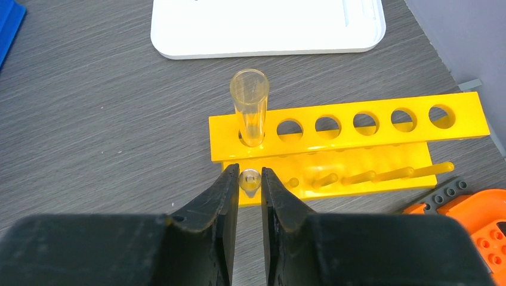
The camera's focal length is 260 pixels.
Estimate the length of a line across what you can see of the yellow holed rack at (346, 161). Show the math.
True size ~ 22.1 cm
Edge pixels: (214, 162), (479, 137)
Apparent size = sqrt((479 - 214)**2 + (162 - 137)**2) = 266 px
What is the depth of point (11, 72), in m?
0.33
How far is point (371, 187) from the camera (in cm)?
27.7
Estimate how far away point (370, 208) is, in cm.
28.5
